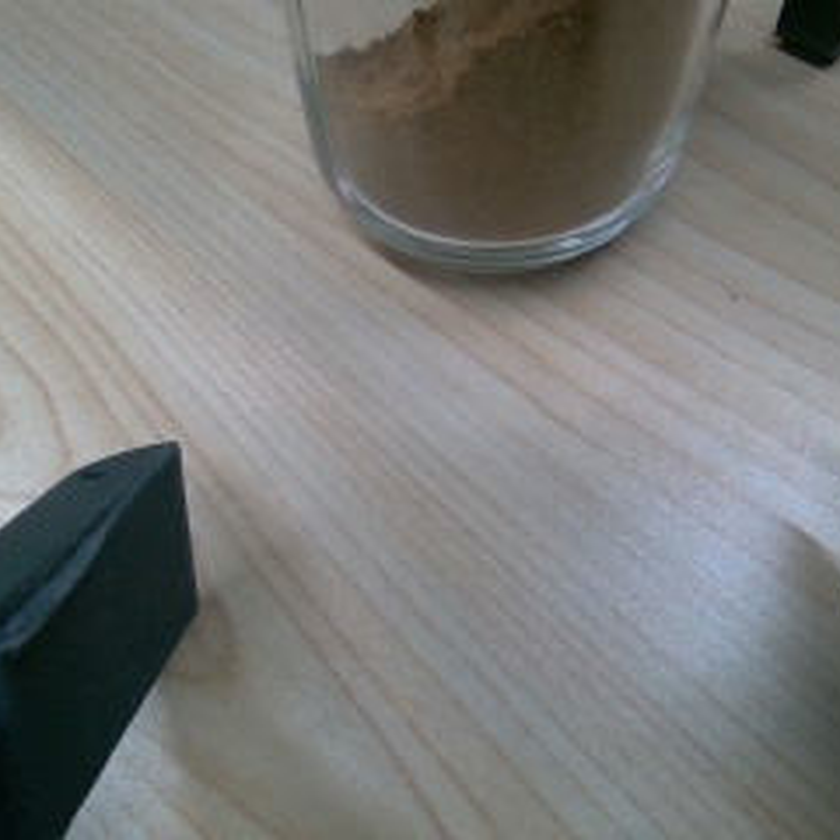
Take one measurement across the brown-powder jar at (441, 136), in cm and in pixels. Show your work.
Actual span ≈ 7.2 cm
Opposite edges: (309, 136), (684, 136)
Apparent span = 684 − 309 = 375 px
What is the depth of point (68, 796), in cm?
6.6
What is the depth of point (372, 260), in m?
0.161
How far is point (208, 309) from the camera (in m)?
0.155
